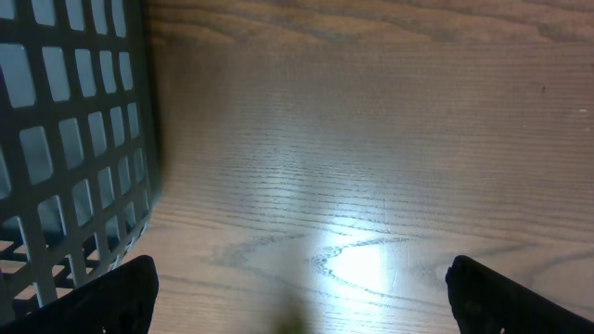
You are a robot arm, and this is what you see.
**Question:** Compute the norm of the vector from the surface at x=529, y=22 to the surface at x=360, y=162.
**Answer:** 17.0 cm

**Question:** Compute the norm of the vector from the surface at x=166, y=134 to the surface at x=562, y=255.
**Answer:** 40.2 cm

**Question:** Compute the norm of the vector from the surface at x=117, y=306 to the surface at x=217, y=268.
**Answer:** 26.6 cm

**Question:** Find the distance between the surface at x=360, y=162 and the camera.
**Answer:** 27.9 cm

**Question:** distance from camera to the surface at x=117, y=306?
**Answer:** 7.8 cm

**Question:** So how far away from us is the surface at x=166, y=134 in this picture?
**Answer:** 28.5 cm

